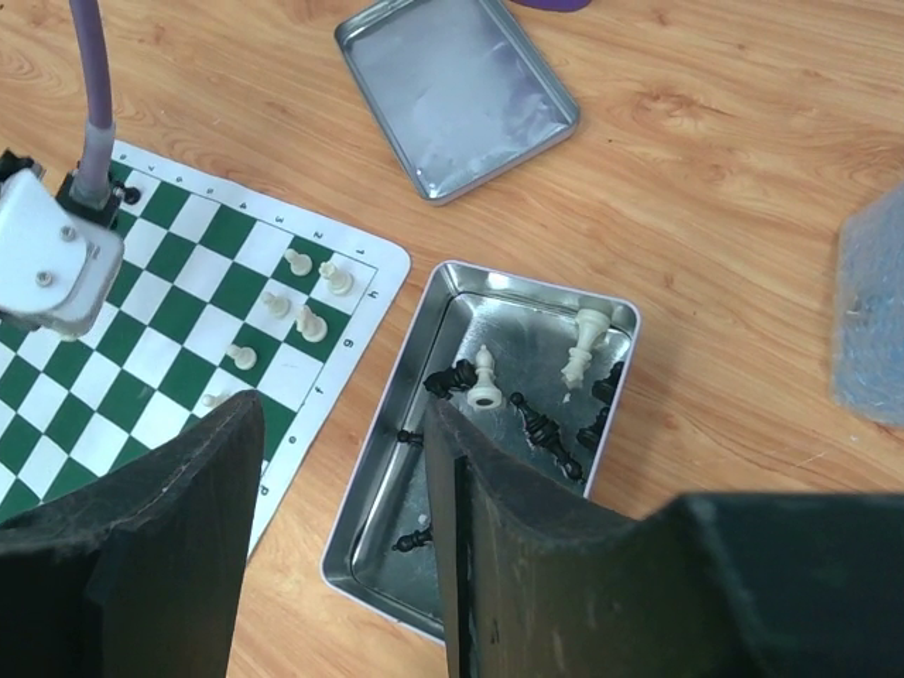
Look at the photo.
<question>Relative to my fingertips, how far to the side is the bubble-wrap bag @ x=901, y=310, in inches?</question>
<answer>right 9.0 in</answer>
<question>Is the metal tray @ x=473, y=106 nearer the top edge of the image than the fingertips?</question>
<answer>yes</answer>
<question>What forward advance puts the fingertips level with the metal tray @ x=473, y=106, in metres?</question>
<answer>0.323 m</answer>
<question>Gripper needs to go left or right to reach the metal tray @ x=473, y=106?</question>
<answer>right</answer>
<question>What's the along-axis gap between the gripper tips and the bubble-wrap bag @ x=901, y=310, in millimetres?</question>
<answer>87 mm</answer>
